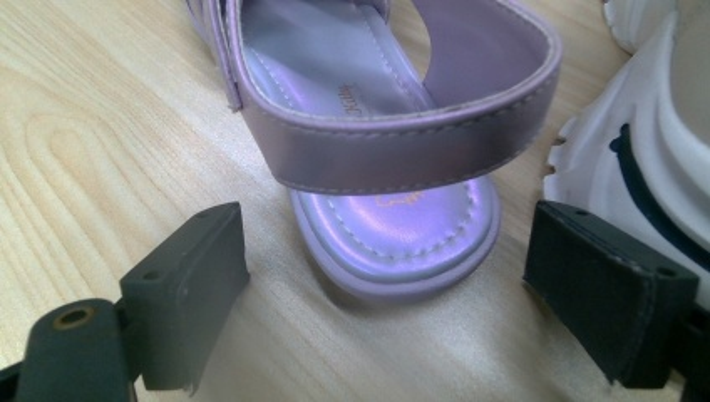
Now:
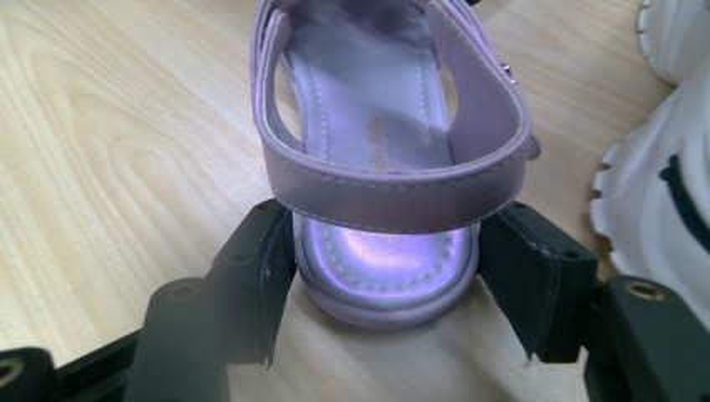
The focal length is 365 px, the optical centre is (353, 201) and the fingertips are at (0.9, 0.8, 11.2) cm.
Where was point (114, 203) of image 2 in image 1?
[25, 187]
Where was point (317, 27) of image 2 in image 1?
out of view
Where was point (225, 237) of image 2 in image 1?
[149, 224]
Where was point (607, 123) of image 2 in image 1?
[566, 96]
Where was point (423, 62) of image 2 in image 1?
[369, 21]
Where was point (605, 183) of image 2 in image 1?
[558, 158]
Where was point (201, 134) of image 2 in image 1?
[129, 111]
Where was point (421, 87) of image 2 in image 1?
[377, 46]
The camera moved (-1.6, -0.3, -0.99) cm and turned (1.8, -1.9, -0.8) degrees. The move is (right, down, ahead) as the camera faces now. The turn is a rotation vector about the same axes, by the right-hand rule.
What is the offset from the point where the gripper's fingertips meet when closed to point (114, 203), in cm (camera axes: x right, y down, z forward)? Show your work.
Match in image 1: (25, 187)
Lens distortion: small
With the camera's turn undone = (25, 187) rotated by (-1.8, 1.9, 0.8) degrees = (47, 194)
Disparity in x = 47 - 114 = -67 px
Pixels from centre = 47 - 353 = -306 px
Depth = (focal length * move right - pixels from centre * move ahead) / disparity = (365 * (-1.6) - (-306) * (-0.99)) / (-67) = (-584 - 302.94) / (-67) = -886.94 / (-67) = 13.2 cm
Right of the camera = (x - centre x) * depth / focal length = (114 - 353) * 13.2 / 365 = -8.6 cm
Down from the camera = (y - centre y) * depth / focal length = (203 - 201) * 13.2 / 365 = 0.1 cm
From the fingertips = (right, down, depth) - fingertips = (-8.6, 0.1, 13.2) - (0.9, 0.8, 11.2) = (-9.5, -0.7, 2.0) cm
Would closing now pinch that exact spot? no
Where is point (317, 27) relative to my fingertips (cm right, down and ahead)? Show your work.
Match in image 1: out of view, so can't triangulate
Depth ≈ 12.6 cm
Right of the camera = (x - centre x) * depth / focal length = (317 - 353) * 12.6 / 365 = -1.2 cm
Down from the camera = (y - centre y) * depth / focal length = (27 - 201) * 12.6 / 365 = -6.0 cm
From the fingertips = (right, down, depth) - fingertips = (-1.2, -6.0, 12.6) - (0.9, 0.8, 11.2) = (-2.1, -6.8, 1.4) cm
Would closing now pinch that exact spot? no
